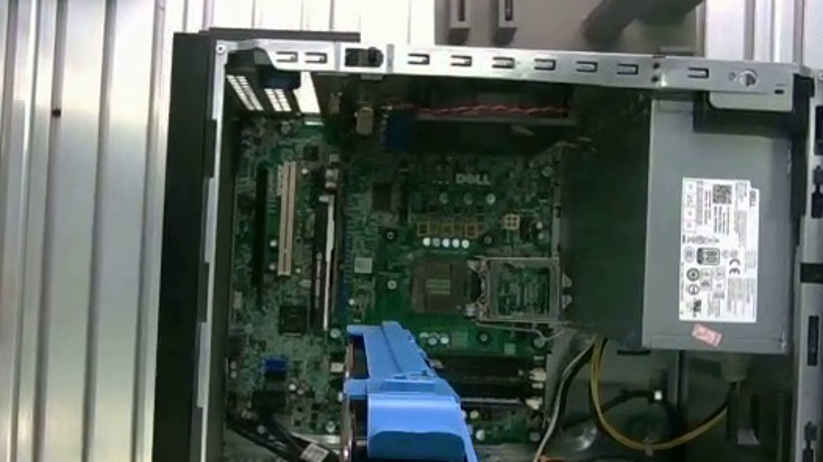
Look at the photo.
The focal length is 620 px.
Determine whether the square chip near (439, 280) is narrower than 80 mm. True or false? true
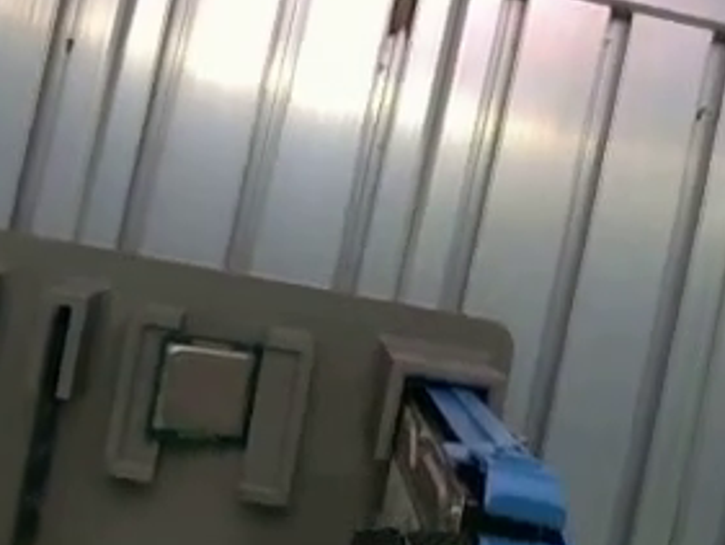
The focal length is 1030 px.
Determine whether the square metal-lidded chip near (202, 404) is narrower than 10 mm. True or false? false
